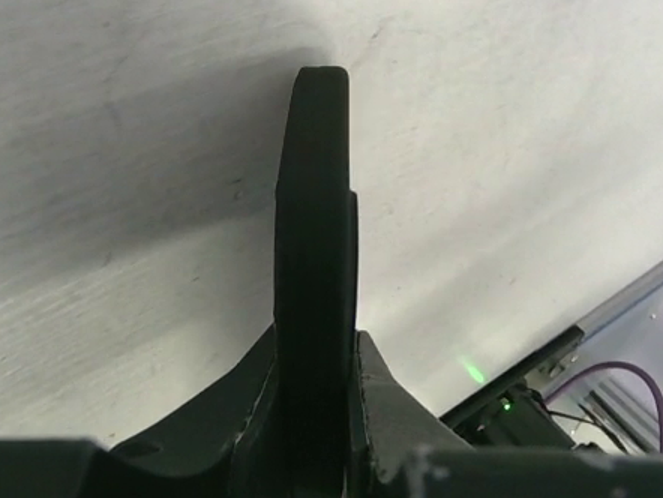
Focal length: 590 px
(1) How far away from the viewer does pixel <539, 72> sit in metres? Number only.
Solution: 0.204
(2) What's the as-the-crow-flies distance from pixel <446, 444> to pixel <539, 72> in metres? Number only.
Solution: 0.166
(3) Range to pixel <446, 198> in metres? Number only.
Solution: 0.222
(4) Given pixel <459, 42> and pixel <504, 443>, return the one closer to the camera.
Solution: pixel <459, 42>
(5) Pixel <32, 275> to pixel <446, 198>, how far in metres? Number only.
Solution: 0.144
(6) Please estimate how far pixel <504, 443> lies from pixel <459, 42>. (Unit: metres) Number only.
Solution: 0.333
